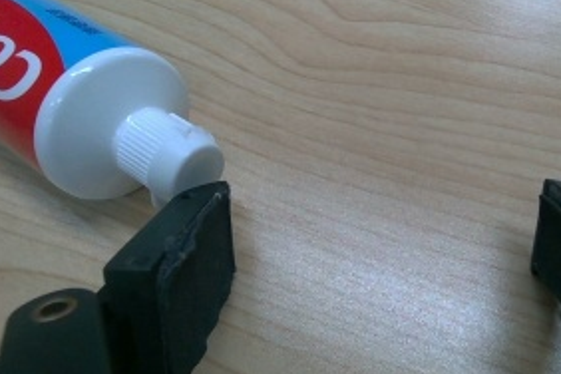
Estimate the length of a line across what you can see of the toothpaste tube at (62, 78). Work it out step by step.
Actual size ≈ 3.4 cm
Edge pixels: (21, 154), (93, 22)
Size in pixels = √((93 - 21)² + (154 - 22)²) = 150 px
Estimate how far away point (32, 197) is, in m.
0.118
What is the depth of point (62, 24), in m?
0.099
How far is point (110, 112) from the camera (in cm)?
9.2
